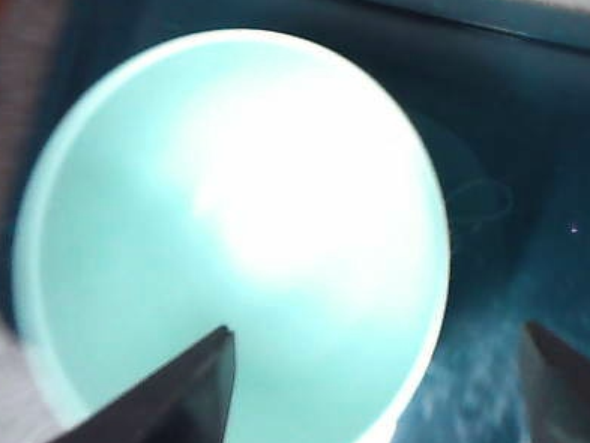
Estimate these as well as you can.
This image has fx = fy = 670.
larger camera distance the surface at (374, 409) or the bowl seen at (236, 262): The bowl seen at (236, 262)
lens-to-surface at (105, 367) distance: 20.7 cm
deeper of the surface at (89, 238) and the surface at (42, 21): The surface at (42, 21)
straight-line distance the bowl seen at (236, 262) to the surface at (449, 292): 7.4 cm
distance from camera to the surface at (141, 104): 20.3 cm
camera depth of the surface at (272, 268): 23.6 cm
